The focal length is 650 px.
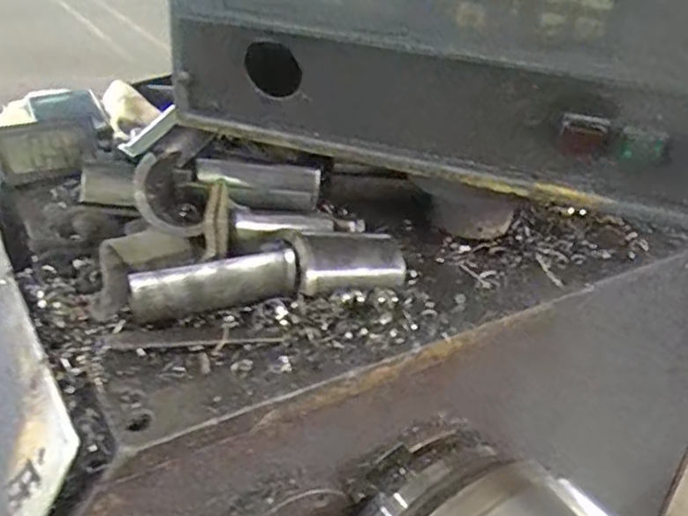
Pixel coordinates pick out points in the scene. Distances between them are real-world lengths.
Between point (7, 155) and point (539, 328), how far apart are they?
20.26 inches

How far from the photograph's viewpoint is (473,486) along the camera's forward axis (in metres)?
0.412

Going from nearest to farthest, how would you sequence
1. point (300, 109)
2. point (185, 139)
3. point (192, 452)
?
point (192, 452), point (300, 109), point (185, 139)

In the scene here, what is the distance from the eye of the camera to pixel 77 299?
442mm

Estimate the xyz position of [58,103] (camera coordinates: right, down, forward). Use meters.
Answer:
(-0.352, -0.190, 0.800)

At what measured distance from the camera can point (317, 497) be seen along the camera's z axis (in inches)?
16.50

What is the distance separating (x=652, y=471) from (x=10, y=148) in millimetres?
788

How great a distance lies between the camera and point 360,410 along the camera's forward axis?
1.413 ft

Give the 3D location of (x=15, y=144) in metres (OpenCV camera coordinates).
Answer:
(-0.312, -0.108, 0.617)

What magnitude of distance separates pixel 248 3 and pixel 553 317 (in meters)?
0.324

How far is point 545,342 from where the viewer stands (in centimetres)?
52.1

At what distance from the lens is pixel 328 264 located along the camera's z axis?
18.25 inches

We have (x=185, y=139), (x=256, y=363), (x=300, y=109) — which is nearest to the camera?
(x=256, y=363)

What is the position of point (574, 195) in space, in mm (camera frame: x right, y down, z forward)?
(149, -40, 419)

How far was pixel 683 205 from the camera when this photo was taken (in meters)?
0.404

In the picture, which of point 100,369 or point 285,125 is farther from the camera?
point 285,125

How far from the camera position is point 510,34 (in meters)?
0.391

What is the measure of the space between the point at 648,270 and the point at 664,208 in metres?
0.171

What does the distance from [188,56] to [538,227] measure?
337 millimetres

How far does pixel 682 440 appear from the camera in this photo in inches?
30.44

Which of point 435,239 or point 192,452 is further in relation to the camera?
point 435,239

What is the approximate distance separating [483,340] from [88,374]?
0.269 metres

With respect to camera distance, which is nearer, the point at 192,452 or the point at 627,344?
the point at 192,452
